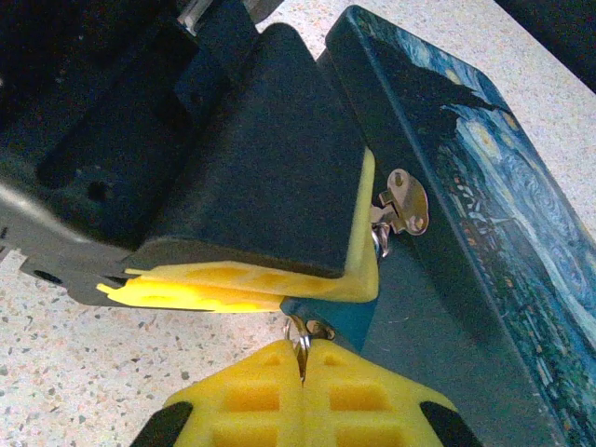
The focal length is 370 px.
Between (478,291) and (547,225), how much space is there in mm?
74

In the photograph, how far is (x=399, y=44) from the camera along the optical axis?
0.152m

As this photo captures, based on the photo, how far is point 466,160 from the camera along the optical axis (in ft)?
0.449

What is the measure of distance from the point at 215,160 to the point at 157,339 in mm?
137

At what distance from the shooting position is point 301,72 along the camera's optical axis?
0.252 feet

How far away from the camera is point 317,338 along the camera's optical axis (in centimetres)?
9.3

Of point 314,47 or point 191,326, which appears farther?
point 314,47

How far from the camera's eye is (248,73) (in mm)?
71

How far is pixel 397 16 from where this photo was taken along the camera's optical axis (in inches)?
14.03

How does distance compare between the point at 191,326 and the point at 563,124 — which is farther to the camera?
the point at 563,124

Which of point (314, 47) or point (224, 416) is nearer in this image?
point (224, 416)

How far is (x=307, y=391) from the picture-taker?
0.067 m

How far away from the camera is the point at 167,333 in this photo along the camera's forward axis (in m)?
0.169

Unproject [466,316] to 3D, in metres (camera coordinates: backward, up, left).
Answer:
(-0.108, -0.026, -0.050)

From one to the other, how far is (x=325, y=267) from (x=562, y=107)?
436mm

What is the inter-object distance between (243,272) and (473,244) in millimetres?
78

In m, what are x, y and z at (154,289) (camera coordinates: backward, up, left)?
(-0.076, -0.013, 0.030)
